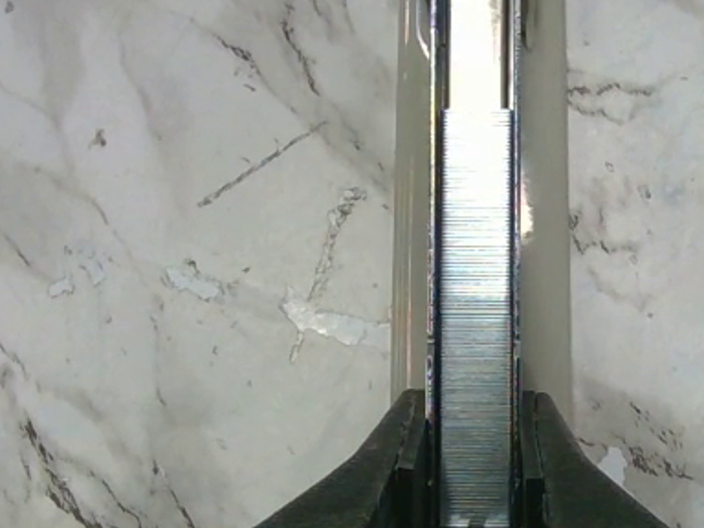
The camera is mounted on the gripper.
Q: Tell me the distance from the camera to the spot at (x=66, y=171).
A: 188 millimeters.
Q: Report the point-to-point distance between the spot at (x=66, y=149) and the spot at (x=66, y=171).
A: 5 millimeters.
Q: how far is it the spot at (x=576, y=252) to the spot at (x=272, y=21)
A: 81 millimeters.
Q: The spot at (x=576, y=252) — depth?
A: 158 millimeters.
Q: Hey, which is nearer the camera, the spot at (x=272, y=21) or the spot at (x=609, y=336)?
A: The spot at (x=609, y=336).
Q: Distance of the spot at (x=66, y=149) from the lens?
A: 189 millimeters.
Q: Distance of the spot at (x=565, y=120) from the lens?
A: 160 millimeters.
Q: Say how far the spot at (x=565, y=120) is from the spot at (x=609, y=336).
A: 45 millimeters.
